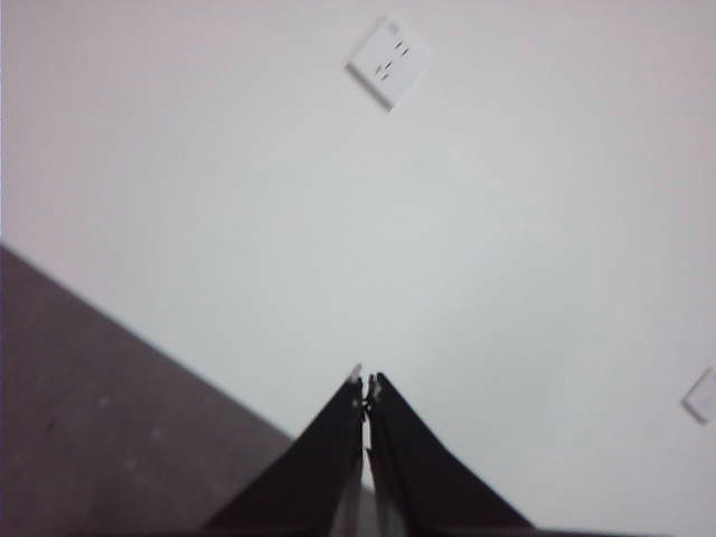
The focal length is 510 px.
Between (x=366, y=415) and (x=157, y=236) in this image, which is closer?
(x=366, y=415)

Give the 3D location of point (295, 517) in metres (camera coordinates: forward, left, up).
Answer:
(0.070, 0.010, -0.034)

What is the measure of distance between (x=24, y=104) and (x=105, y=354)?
0.324 metres

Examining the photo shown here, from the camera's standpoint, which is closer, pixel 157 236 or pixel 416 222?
pixel 157 236

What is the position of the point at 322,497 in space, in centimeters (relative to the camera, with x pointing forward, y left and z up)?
(7.4, 0.6, -3.3)

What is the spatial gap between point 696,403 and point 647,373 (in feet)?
0.407

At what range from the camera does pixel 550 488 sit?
36.79 inches

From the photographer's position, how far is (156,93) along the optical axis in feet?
2.159

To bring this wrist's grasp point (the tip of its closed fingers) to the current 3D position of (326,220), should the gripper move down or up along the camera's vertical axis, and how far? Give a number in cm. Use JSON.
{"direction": "up", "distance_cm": 10.0}

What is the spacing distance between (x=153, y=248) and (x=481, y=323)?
51.2 cm

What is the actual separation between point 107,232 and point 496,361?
0.622 metres

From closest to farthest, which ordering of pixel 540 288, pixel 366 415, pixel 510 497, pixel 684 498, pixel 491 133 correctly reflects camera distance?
pixel 366 415 → pixel 491 133 → pixel 540 288 → pixel 510 497 → pixel 684 498

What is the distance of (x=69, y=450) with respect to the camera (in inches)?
16.92

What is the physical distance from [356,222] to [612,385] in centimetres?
56.3

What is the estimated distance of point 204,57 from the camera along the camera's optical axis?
0.662 meters

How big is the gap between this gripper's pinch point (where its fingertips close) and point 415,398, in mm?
736

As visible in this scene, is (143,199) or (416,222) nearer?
(143,199)

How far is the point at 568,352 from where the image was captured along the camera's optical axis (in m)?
0.886

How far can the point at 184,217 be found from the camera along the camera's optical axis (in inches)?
27.30

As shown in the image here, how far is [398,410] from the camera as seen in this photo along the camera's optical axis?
0.099 metres

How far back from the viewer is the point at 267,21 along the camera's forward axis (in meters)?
0.670

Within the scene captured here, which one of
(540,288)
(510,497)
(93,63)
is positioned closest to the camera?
(93,63)

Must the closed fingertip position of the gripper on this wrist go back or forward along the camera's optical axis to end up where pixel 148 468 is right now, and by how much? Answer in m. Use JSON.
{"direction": "forward", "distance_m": 0.360}

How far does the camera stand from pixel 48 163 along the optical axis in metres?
0.644

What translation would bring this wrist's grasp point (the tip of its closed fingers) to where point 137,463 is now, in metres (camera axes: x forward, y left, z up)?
(0.355, 0.215, -0.153)

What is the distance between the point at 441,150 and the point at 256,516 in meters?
0.732

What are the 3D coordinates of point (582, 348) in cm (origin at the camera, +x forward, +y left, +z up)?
(89.1, -37.7, -13.9)
